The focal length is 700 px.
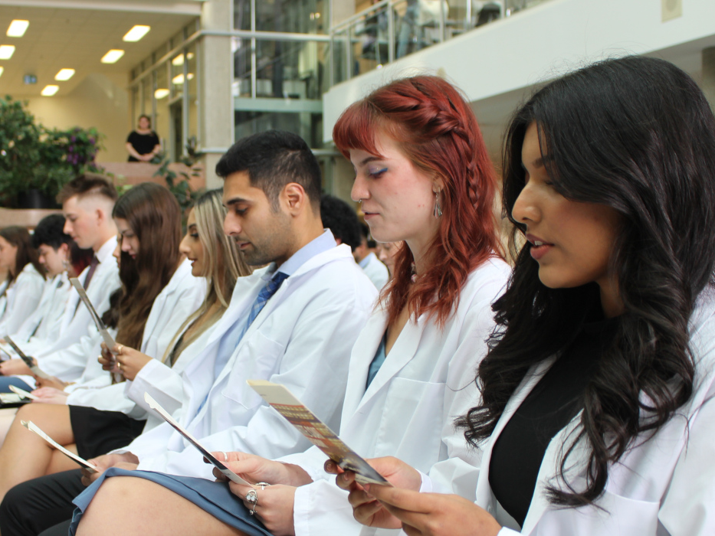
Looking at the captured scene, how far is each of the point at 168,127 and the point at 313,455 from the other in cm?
1418

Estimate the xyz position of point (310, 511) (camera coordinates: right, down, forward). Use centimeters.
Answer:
(-11, 58, 166)

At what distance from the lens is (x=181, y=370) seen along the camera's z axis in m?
2.75

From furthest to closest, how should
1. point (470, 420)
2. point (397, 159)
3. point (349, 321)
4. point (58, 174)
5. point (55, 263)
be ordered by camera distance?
point (58, 174) → point (55, 263) → point (349, 321) → point (397, 159) → point (470, 420)

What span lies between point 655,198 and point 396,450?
926mm

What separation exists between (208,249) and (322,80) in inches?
428

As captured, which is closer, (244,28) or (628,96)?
(628,96)

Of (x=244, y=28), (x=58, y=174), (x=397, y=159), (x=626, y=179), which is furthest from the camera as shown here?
(x=244, y=28)

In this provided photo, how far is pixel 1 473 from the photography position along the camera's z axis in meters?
2.63

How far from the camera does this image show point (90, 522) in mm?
1639

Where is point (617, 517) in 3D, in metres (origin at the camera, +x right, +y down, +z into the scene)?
(0.40, 0.38, 1.07)

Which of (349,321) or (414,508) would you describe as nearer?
(414,508)

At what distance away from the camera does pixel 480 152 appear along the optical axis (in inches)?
73.3

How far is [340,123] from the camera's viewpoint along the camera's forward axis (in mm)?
1886

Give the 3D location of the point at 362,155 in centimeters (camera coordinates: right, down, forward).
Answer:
(1, -30, 183)

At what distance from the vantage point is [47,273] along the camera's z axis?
20.8 ft

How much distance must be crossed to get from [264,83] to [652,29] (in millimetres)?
8595

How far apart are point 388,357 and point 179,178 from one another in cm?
1075

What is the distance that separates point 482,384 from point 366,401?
40cm

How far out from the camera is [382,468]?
4.65ft

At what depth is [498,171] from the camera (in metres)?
2.04

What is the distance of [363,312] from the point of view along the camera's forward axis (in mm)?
2266

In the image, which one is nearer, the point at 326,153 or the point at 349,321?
the point at 349,321
